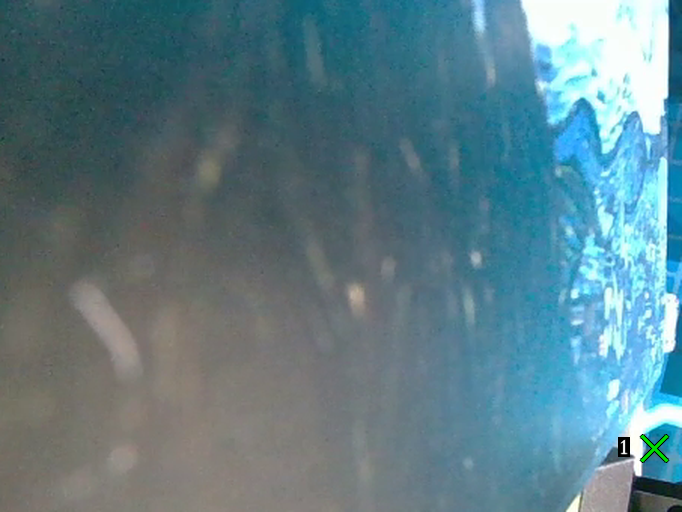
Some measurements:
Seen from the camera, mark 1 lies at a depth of 22.5 inches.
